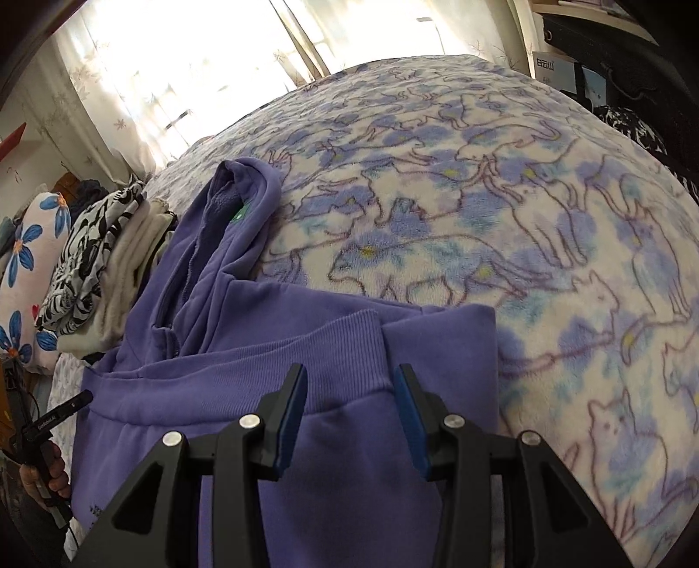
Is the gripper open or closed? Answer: Open
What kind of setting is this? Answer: A bedroom, at a bed
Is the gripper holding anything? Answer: No, there is nothing gripped between its jaws.
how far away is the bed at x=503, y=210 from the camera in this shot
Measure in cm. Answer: approx. 18.9 cm
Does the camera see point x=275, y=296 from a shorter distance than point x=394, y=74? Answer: yes
